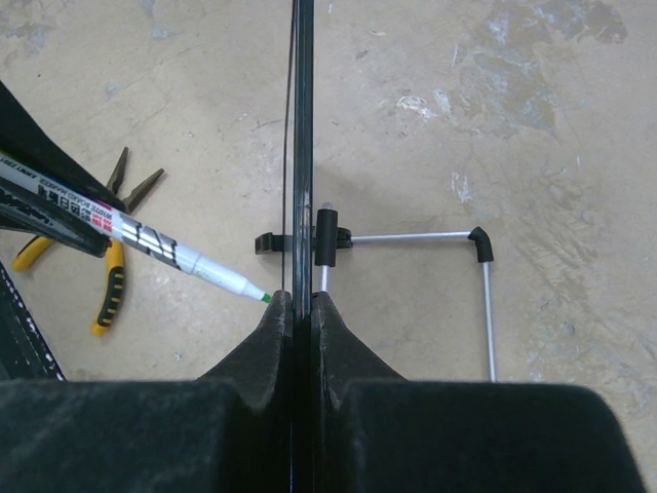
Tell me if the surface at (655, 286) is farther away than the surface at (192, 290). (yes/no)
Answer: no
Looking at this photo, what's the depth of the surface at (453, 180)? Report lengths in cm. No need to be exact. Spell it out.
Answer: thirty-four centimetres
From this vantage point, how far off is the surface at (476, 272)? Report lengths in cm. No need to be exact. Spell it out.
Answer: thirty-three centimetres
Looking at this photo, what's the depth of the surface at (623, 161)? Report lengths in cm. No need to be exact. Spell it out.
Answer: thirty-three centimetres
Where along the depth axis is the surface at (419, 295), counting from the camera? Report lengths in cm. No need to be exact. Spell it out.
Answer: thirty-three centimetres
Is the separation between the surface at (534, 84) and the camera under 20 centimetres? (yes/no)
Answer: no
